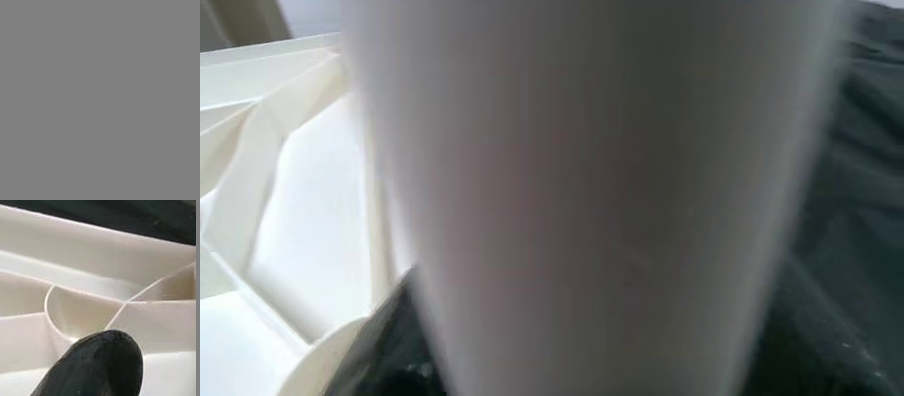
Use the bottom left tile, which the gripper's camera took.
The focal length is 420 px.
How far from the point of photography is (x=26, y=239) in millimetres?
244

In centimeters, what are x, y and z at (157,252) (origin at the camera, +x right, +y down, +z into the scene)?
(3.0, -2.3, 20.5)

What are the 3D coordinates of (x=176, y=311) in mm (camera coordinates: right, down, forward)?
(33, 5, 172)

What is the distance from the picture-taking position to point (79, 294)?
18.0cm

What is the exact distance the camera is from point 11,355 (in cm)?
17.9

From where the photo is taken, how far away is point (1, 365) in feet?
0.593

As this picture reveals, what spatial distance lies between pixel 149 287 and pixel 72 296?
34 millimetres

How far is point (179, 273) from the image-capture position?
19.0 centimetres

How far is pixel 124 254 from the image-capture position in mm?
216

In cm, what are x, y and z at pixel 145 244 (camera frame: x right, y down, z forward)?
(2.4, -2.7, 20.6)

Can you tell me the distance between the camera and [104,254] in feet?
0.730

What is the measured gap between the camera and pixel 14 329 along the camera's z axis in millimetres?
175

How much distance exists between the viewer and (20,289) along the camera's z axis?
7.88 inches
